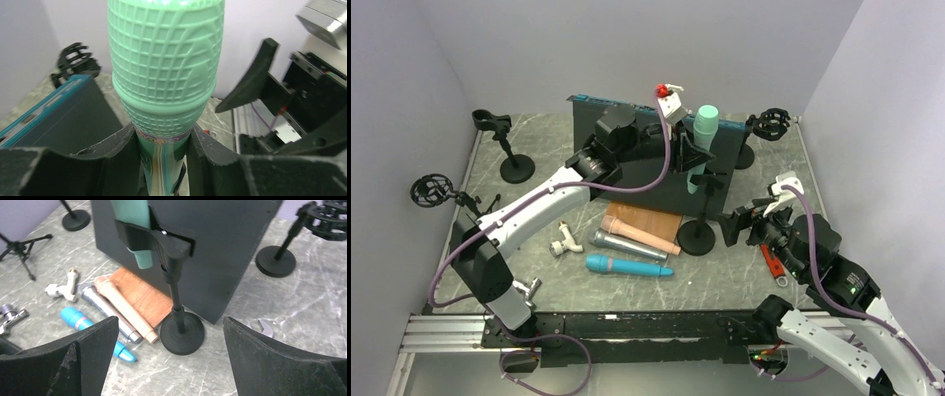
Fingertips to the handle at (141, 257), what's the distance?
9.6 cm

